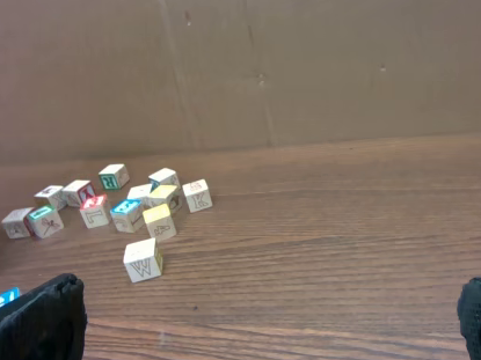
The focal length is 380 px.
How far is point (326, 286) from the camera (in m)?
0.344
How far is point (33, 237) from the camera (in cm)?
50.4
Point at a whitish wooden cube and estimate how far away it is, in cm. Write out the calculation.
Location: (143, 257)
Endpoints: (138, 242), (148, 278)
Apparent size = √((148 − 138)² + (278 − 242)²) = 37 px
True size ≈ 3.8 cm
Distance from the camera = focal length × true size / apparent size = 380 × 3.8 / 37 = 39.0 cm
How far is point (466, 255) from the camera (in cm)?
35.1
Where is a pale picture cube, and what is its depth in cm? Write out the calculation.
Location: (195, 189)
Endpoints: (193, 181), (201, 208)
Apparent size = √((201 − 193)² + (208 − 181)²) = 28 px
True size ≈ 3.7 cm
Distance from the camera = focal length × true size / apparent size = 380 × 3.7 / 28 = 50.2 cm
